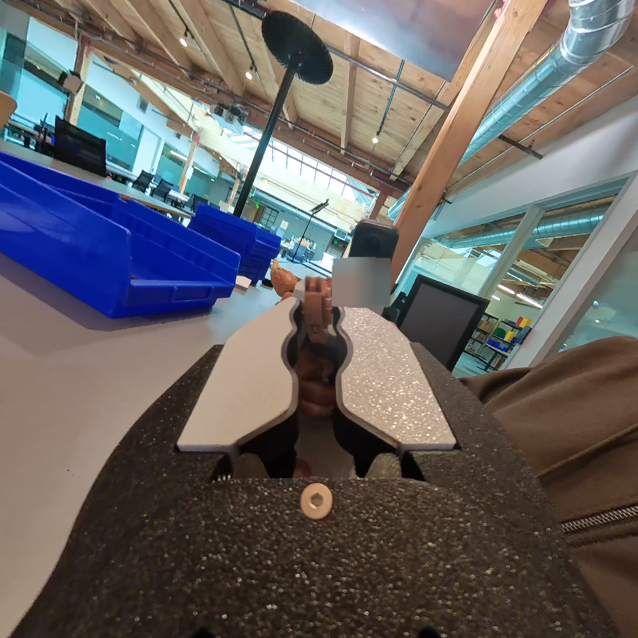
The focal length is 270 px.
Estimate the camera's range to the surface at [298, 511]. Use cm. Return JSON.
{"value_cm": 4.9}
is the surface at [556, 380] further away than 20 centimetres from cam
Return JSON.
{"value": true}
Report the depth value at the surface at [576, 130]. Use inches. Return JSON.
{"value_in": 101.4}
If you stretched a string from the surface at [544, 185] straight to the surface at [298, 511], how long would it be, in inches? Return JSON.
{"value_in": 145.7}
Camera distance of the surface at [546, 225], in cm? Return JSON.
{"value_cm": 325.6}
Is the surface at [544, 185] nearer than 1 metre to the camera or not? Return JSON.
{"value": false}
